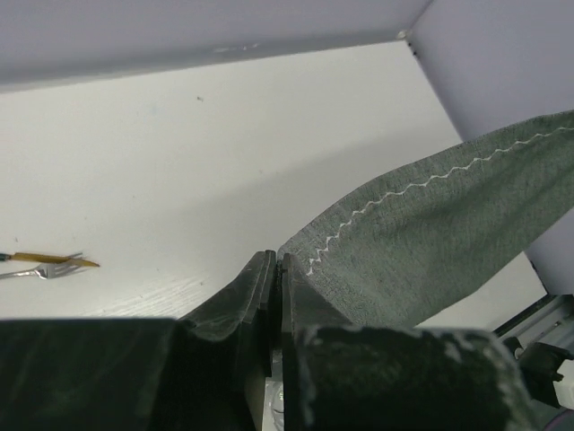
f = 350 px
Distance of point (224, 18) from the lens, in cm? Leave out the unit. 63
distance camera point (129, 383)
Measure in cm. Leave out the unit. 3
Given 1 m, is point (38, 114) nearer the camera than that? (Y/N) Y
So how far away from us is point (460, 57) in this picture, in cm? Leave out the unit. 83
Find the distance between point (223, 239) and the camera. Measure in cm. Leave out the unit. 59
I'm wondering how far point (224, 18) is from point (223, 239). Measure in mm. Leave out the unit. 402
